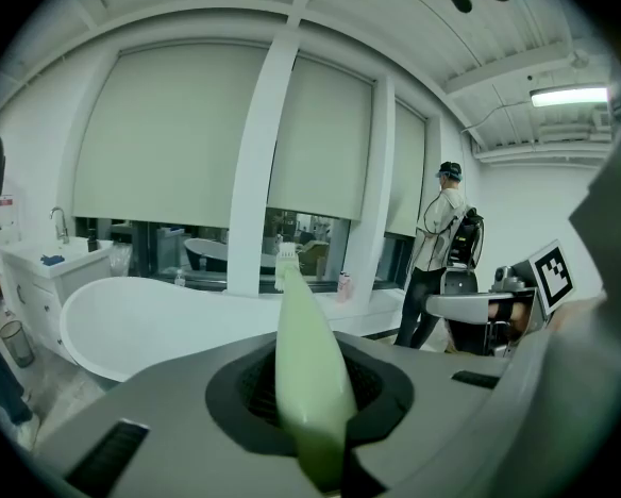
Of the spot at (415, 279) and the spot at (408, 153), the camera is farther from the spot at (408, 153).
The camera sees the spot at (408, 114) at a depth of 129cm.
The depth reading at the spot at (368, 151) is 121cm.
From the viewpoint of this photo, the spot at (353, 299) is 133cm away.
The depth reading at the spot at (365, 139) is 118cm.
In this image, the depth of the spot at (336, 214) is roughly 122cm.
